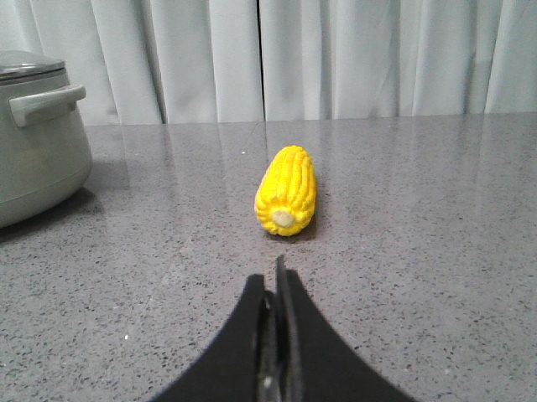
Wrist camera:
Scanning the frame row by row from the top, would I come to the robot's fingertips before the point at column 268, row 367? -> yes
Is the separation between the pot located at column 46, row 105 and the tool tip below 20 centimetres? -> no
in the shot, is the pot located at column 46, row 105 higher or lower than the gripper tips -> higher
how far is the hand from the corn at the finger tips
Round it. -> 22 centimetres
